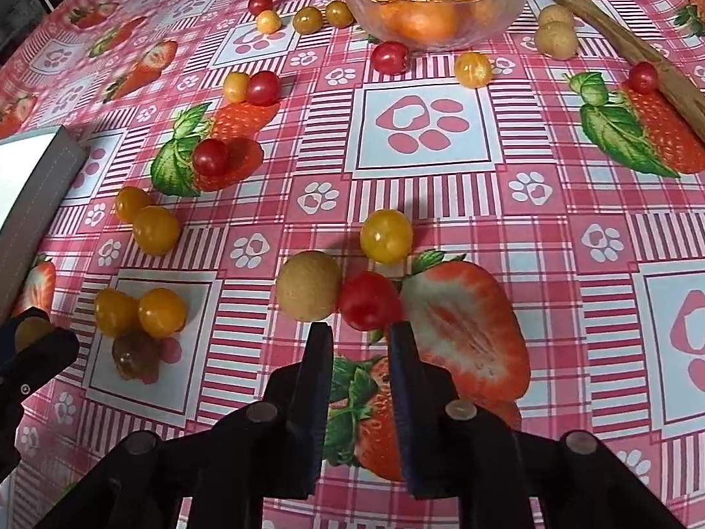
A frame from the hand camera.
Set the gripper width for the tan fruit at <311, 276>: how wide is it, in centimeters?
2.4
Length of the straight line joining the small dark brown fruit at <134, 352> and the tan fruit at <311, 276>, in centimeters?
8.6
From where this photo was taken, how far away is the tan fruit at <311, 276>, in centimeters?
14.3
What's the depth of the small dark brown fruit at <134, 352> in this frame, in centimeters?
14.7
